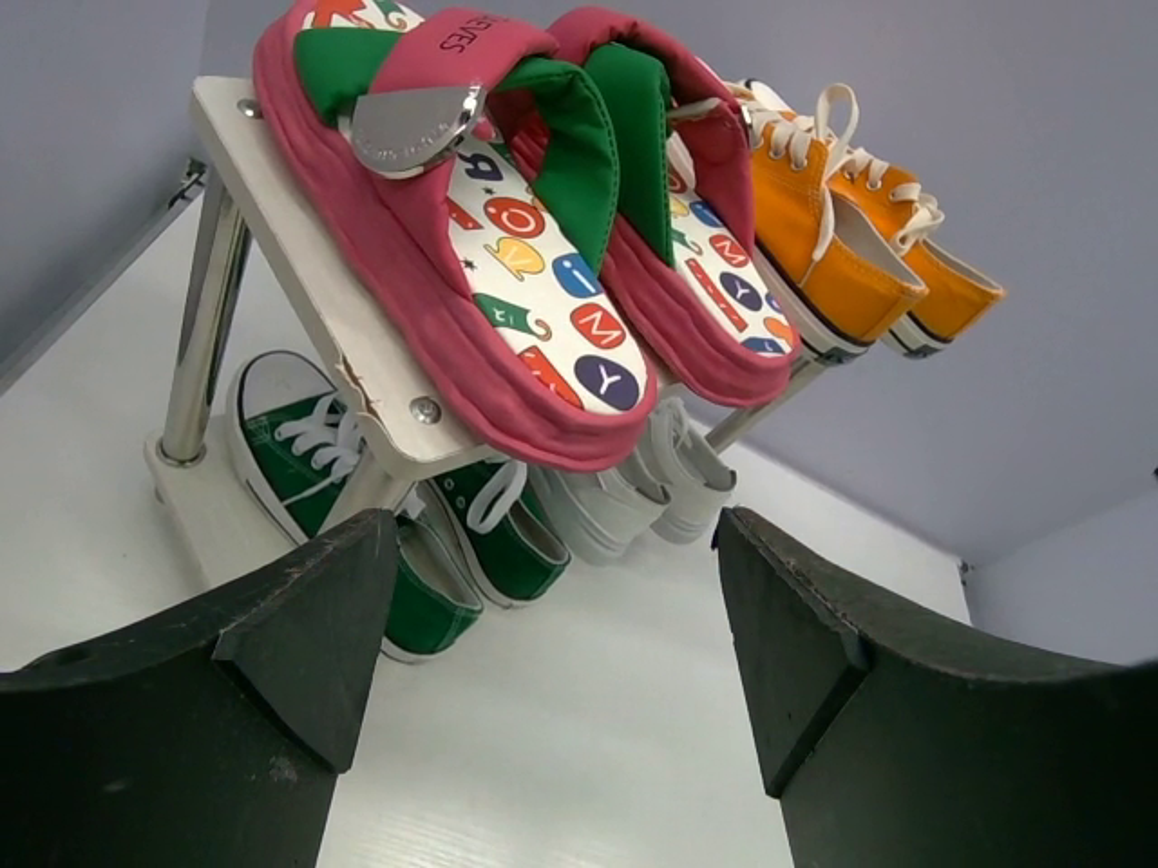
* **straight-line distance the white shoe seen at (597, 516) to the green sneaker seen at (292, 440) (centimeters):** 24
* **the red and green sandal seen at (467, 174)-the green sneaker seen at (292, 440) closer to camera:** red and green sandal
